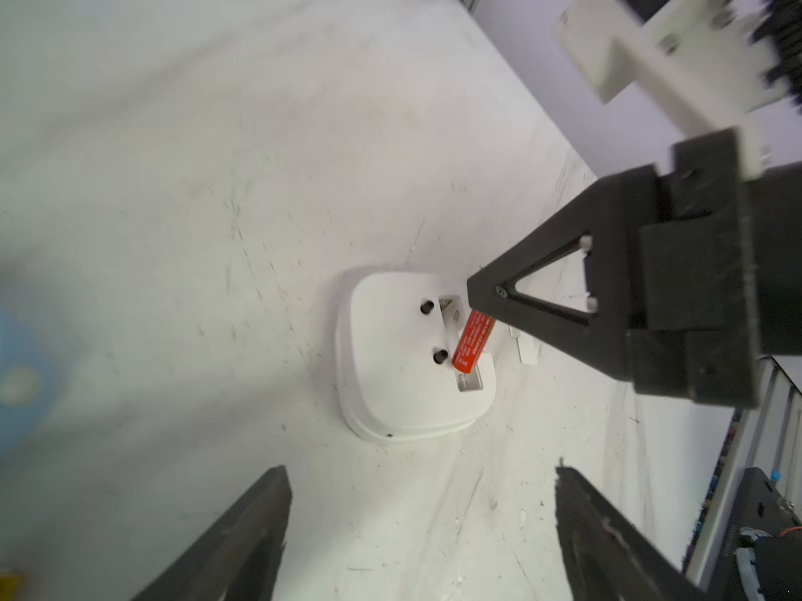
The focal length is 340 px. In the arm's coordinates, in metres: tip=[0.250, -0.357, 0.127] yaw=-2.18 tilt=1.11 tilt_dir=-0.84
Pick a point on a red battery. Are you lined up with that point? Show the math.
Red battery: at (478, 326)
Spot straight below the gripper: (338, 510)
Gap right in the picture ≈ 0.047 m
Gap up in the picture ≈ 0.077 m
Picture right, in the arm's axes = (cos(yaw), sin(yaw)) = (cos(-2.18), sin(-2.18)) = (-0.572, -0.820)
Picture up, in the arm's axes = (-sin(yaw), cos(yaw)) = (0.820, -0.572)
Move = gap right × picture right + gap up × picture up = 0.047 × (-0.572, -0.820) + 0.077 × (0.820, -0.572) = (0.036, -0.083) m
New position = tip + move = (0.250, -0.357) + (0.036, -0.083) = (0.286, -0.440) m
Distance to move = √(0.036² + (-0.083)²) = 0.090 m
Lined up (within 0.02 m)? 0.090 ≥ 0.02, so no
